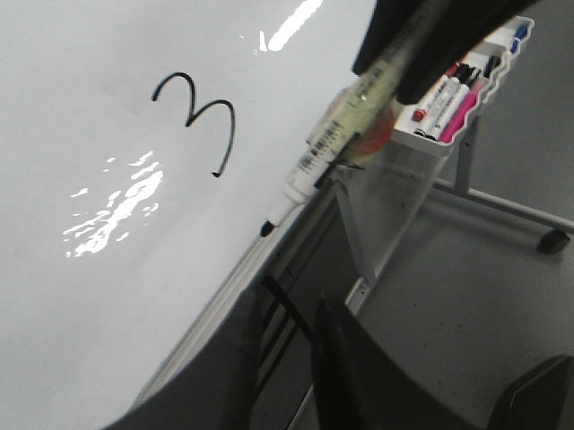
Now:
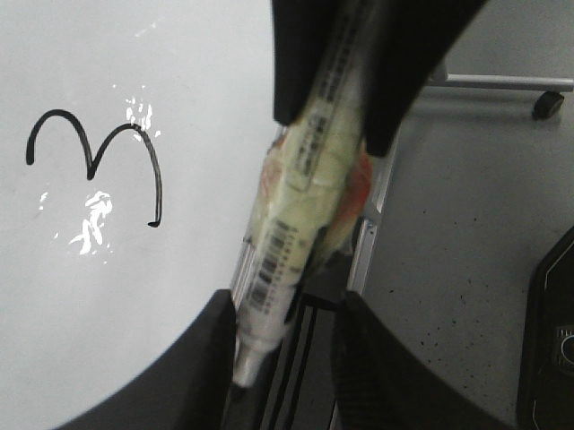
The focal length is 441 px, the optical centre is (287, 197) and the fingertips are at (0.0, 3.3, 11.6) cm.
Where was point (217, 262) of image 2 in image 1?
[248, 220]
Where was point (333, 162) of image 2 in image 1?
[377, 95]
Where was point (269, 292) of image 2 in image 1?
[313, 161]
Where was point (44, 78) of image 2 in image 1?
[184, 50]
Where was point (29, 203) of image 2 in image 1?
[142, 125]
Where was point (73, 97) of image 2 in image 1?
[197, 70]
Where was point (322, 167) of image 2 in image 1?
[370, 95]
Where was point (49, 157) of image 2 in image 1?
[167, 101]
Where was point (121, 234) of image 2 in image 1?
[192, 172]
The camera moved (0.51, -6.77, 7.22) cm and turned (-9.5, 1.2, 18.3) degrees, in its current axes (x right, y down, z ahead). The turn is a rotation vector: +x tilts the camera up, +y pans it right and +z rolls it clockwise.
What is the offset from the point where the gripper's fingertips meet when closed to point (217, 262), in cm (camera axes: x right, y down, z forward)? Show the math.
Same point in image 1: (248, 220)
Lens distortion: small
Without the rotation = (248, 220) rotated by (9.5, -1.2, -18.3) degrees = (236, 161)
Disparity in y = 161 − 262 = -101 px
Pixels from centre = 161 − 197 = -36 px
Depth = (focal length × move down − pixels from centre × move ahead) / disparity = (441 × (-6.77) − (-36) × 7.22) / (-101) = (-2985.57 − (-259.92)) / (-101) = -2725.65 / (-101) = 27.0 cm
Right of the camera = (x − centre x) × depth / focal length = (217 − 287) × 27.0 / 441 = -4.3 cm
Down from the camera = (y − centre y) × depth / focal length = (262 − 197) × 27.0 / 441 = 4.0 cm
From the fingertips = (right, down, depth) − fingertips = (-4.3, 4.0, 27.0) − (0.0, 3.3, 11.6) = (-4.3, 0.7, 15.4) cm
Would closing now pinch that exact spot? no
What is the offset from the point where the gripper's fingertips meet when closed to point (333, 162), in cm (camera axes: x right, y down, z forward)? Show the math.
Same point in image 1: (377, 95)
Lens distortion: small
Without the rotation = (377, 95) rotated by (9.5, -1.2, -18.3) degrees = (322, -8)
Disparity in y = -8 − 162 = -170 px
Pixels from centre = -8 − 197 = -205 px
Depth = (focal length × move down − pixels from centre × move ahead) / disparity = (441 × (-6.77) − (-205) × 7.22) / (-170) = (-2985.57 − (-1480.1)) / (-170) = -1505.47 / (-170) = 8.9 cm
Right of the camera = (x − centre x) × depth / focal length = (333 − 287) × 8.9 / 441 = 0.9 cm
Down from the camera = (y − centre y) × depth / focal length = (162 − 197) × 8.9 / 441 = -0.7 cm
From the fingertips = (right, down, depth) − fingertips = (0.9, -0.7, 8.9) − (0.0, 3.3, 11.6) = (0.9, -4.0, -2.7) cm
Would closing now pinch that exact spot? no
